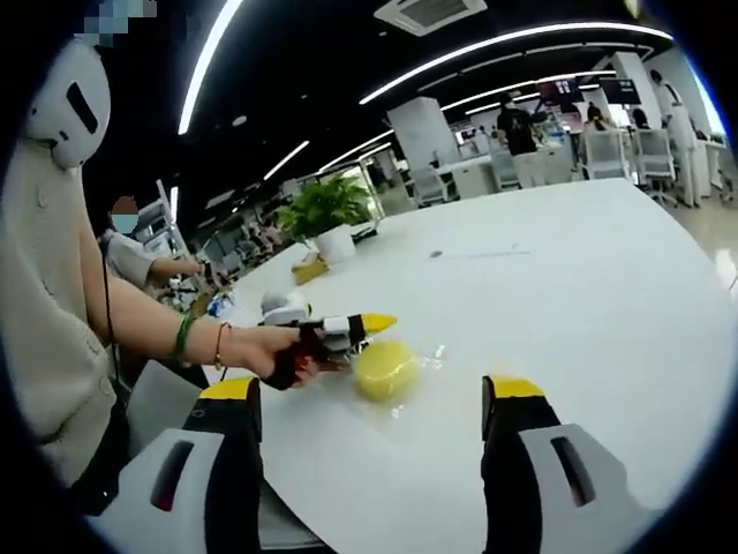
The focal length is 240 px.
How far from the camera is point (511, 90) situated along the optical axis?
4042 mm

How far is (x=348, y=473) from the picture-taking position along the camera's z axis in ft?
0.635

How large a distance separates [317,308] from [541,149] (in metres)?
2.916

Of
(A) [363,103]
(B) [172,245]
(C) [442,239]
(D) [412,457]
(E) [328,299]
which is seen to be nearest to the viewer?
(D) [412,457]

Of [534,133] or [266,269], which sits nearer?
[266,269]

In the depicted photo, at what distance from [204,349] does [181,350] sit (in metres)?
0.032

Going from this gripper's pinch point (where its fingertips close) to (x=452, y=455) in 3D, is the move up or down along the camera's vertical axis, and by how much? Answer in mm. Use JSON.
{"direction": "down", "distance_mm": 119}

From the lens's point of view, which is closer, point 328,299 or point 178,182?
point 328,299

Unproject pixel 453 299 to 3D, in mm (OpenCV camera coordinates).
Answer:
(148, 46, 415)

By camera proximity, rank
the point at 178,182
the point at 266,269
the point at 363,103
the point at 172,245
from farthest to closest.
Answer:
the point at 363,103 > the point at 178,182 > the point at 172,245 > the point at 266,269

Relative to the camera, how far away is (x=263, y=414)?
32.1cm

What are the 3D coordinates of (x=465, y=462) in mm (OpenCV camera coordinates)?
(88, 175, 163)

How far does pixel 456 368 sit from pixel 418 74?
5.375 meters

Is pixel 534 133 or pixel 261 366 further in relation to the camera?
pixel 534 133

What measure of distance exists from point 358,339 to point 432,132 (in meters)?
5.738

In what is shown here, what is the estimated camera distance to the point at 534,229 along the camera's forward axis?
51.1 centimetres

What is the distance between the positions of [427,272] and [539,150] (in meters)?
2.674

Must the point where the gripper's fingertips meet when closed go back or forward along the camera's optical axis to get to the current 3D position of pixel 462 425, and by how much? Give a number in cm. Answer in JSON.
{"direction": "forward", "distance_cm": 7.4}

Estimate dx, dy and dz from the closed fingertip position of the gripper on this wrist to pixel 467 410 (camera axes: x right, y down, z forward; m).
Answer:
(0.093, 0.091, 0.089)

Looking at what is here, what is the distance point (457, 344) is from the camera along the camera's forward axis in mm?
315

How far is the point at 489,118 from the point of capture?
4.554 m

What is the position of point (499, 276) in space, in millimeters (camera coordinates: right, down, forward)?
(243, 5, 412)

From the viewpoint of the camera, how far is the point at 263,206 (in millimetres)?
5298

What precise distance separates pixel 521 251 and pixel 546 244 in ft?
0.205

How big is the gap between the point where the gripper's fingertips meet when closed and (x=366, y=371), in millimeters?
177

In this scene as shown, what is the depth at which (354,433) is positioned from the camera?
24.5 centimetres

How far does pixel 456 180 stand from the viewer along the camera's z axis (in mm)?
2983
